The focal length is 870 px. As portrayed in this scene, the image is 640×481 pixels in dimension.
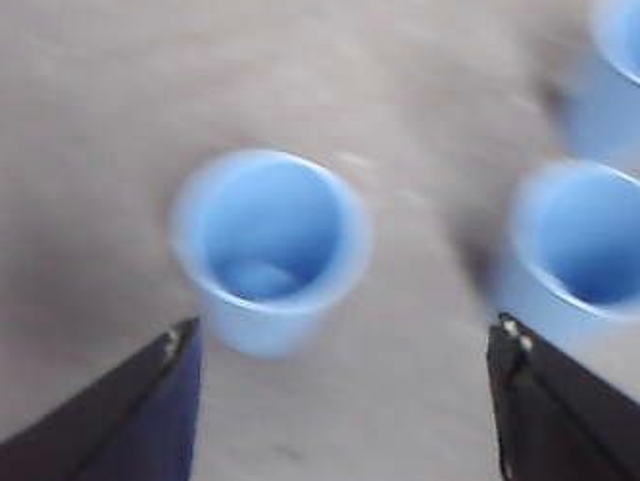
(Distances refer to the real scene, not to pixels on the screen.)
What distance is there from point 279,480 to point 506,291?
156 millimetres

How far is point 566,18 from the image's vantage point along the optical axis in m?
0.637

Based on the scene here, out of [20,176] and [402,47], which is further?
[402,47]

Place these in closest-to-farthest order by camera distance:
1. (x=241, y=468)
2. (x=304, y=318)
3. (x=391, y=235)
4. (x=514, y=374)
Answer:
(x=514, y=374) < (x=304, y=318) < (x=241, y=468) < (x=391, y=235)

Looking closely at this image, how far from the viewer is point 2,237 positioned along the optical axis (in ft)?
1.697

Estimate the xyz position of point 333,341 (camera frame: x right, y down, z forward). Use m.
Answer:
(0.008, 0.058, 0.509)

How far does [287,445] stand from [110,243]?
157 mm

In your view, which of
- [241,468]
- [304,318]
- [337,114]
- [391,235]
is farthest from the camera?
[337,114]

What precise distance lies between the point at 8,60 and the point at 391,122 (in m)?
0.254

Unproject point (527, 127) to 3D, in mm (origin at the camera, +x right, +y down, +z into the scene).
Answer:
(142, -77, 590)

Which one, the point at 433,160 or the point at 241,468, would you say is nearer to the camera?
the point at 241,468

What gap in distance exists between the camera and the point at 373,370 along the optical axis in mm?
503

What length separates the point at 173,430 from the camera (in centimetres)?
11.6

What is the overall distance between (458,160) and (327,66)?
0.368 ft

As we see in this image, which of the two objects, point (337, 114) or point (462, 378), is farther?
point (337, 114)

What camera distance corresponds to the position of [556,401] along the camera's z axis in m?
0.102

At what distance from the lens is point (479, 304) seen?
0.528 metres

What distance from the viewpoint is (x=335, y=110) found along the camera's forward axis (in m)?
0.580

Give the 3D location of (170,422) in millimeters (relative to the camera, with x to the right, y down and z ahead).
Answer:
(-19, 23, 115)

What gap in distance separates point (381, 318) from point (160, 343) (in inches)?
15.85

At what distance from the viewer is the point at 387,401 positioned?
497mm

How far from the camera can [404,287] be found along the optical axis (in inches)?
20.78

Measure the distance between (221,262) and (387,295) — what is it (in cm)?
10.3
